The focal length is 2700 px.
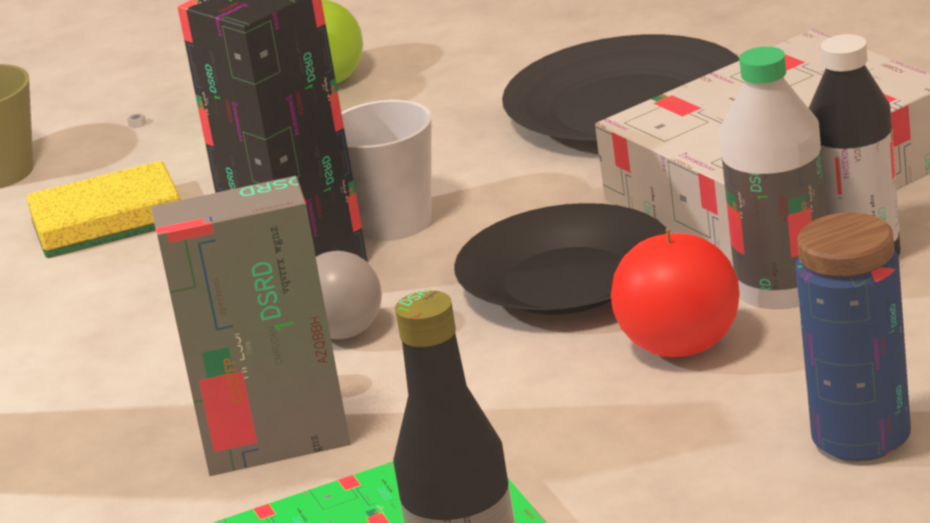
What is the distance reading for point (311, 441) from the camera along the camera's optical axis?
5.704 feet

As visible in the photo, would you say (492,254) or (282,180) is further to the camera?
(492,254)

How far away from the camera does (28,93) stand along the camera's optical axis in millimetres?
2155

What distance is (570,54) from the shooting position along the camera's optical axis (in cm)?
219.9

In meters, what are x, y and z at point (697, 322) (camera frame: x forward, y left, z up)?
(1.745, -0.150, -0.040)

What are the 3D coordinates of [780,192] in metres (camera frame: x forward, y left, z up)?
(1.781, -0.208, 0.046)

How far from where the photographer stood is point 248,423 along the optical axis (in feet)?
5.66

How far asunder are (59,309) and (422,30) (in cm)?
50.3

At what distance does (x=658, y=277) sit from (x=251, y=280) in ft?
0.87

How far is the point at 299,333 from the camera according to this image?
1.70 metres

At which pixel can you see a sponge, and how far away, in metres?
(100, 208), 2.049 metres

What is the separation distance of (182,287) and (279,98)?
0.23 meters

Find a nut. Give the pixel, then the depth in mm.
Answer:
[136,120], 2230 mm

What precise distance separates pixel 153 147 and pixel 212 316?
0.53m

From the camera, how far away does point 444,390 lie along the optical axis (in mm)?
1424

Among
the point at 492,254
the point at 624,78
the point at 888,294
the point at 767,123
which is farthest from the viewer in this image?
the point at 624,78

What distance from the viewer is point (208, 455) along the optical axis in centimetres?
172.8

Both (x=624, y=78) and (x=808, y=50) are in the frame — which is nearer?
(x=808, y=50)

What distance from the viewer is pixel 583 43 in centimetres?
220.7
